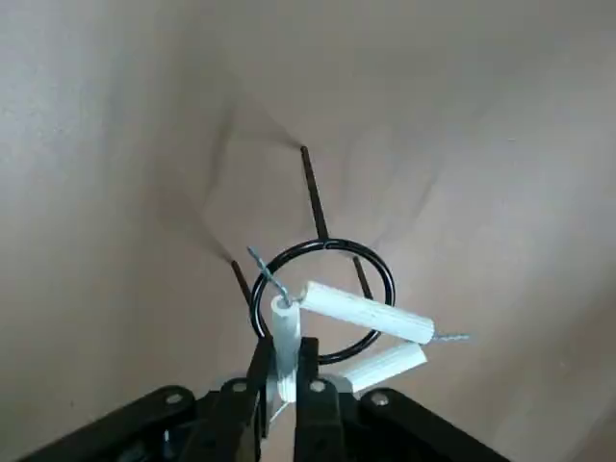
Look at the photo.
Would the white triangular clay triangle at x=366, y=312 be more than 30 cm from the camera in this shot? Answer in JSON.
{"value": false}

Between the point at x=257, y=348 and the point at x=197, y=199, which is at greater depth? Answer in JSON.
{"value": "point at x=197, y=199"}

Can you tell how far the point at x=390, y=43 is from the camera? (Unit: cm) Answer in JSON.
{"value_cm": 27.3}

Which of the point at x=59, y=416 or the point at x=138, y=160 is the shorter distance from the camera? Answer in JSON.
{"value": "point at x=138, y=160"}

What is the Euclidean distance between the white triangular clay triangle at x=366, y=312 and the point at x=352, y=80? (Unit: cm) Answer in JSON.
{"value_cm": 20.0}

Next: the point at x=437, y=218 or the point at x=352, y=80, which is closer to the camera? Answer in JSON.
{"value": "point at x=352, y=80"}

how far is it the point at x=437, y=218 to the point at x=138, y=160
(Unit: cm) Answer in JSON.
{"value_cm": 25.5}

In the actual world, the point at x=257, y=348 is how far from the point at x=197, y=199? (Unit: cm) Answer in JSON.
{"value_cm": 18.9}

